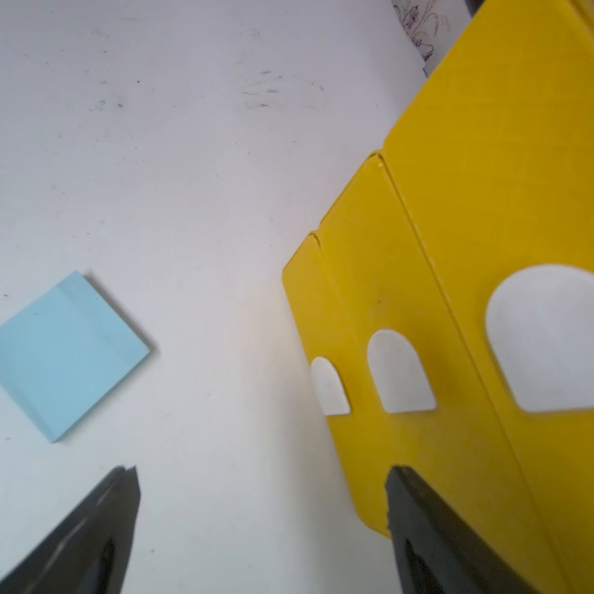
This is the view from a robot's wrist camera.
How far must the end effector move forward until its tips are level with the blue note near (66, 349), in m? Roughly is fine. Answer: 0.12 metres in the pointing direction.
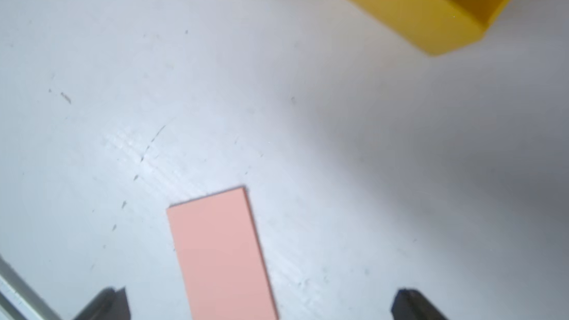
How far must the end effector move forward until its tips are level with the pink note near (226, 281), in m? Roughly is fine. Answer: 0.08 metres in the pointing direction.
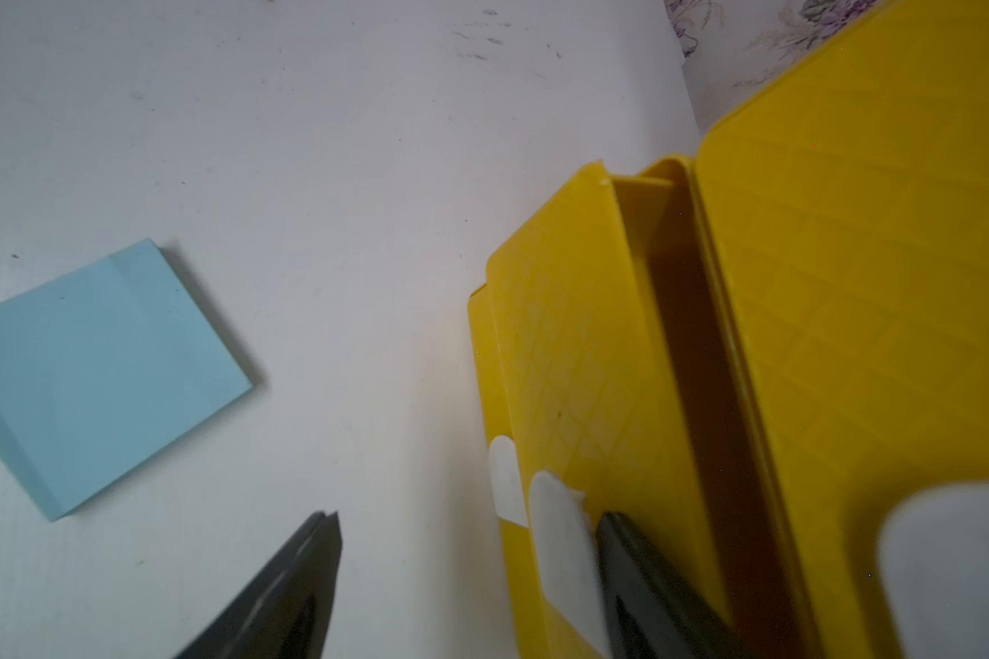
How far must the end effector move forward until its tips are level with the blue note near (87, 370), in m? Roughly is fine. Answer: 0.07 metres in the pointing direction.
